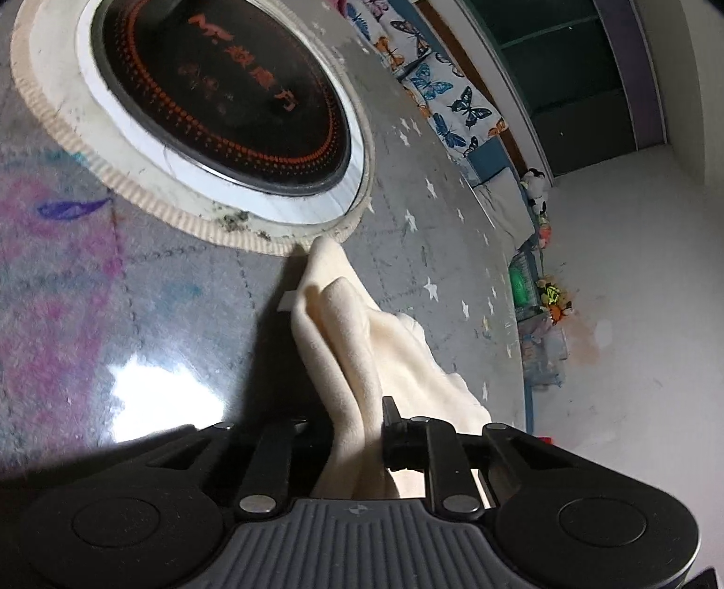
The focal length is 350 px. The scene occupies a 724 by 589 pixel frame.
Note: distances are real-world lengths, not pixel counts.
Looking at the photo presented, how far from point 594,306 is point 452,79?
1709mm

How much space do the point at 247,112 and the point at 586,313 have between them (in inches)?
96.74

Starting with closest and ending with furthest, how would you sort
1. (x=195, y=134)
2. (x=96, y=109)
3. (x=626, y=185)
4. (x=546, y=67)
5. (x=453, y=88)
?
(x=96, y=109) < (x=195, y=134) < (x=453, y=88) < (x=546, y=67) < (x=626, y=185)

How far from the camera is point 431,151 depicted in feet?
1.580

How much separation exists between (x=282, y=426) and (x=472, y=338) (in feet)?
1.032

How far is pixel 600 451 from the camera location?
1.515 m

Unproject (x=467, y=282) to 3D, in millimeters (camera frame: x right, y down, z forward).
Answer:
(132, -16, 423)

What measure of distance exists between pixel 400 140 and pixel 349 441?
0.366 metres

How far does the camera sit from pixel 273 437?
0.292 feet

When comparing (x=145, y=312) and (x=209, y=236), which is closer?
(x=145, y=312)

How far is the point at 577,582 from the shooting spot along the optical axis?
0.116ft

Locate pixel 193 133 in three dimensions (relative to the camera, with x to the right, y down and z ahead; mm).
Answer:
(-85, -84, 149)

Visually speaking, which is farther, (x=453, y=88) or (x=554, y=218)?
(x=554, y=218)

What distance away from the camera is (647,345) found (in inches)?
63.96

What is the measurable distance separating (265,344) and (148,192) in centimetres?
8.4

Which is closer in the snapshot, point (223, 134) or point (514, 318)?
point (223, 134)

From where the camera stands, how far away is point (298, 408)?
151 mm

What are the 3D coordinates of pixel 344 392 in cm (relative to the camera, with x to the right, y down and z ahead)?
(-0.6, 3.5, 12.2)

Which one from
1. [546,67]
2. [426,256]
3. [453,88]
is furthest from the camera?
[546,67]

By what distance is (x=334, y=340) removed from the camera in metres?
0.134

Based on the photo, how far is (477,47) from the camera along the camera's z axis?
6.050 feet

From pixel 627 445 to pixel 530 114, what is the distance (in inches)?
99.96

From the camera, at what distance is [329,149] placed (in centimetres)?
25.3
